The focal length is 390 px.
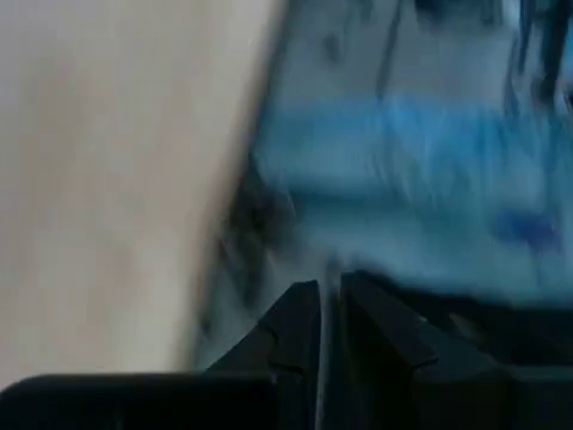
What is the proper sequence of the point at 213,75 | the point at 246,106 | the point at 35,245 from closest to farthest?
the point at 35,245, the point at 213,75, the point at 246,106

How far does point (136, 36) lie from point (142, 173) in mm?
68

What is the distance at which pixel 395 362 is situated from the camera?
0.064 m

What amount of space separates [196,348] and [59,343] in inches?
3.39

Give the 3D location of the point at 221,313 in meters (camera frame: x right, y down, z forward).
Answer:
(-0.044, 0.066, 0.259)

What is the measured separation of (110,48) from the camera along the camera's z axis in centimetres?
18.4

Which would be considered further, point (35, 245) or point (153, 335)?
point (153, 335)

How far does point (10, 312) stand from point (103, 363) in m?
0.054

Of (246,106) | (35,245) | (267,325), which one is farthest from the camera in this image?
(246,106)

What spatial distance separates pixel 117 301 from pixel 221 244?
0.075 m

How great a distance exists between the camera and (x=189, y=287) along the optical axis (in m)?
0.236

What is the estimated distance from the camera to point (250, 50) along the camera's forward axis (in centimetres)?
25.6

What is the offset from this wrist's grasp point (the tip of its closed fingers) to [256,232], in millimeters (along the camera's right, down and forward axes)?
(-31, -9, 149)

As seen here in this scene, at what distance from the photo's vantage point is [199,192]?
0.235 m

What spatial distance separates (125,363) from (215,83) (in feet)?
0.553

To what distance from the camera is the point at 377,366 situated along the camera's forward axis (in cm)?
7.3

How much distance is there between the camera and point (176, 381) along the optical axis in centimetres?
3.5

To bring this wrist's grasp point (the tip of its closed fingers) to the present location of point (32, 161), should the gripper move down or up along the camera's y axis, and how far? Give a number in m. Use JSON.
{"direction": "up", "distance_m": 0.043}

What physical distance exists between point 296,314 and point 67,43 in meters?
0.164

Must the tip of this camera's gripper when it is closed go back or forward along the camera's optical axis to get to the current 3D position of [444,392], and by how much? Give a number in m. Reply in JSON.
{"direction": "back", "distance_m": 0.061}

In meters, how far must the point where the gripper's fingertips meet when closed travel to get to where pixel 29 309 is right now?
0.138

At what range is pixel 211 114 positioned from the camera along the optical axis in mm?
236

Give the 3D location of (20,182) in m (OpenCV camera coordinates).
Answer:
(-0.110, -0.014, 0.160)

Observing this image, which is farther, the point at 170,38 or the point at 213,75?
the point at 213,75

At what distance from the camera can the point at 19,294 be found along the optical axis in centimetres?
16.4

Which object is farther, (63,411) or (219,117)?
(219,117)

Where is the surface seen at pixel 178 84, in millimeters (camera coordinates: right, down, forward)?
(-60, -73, 215)
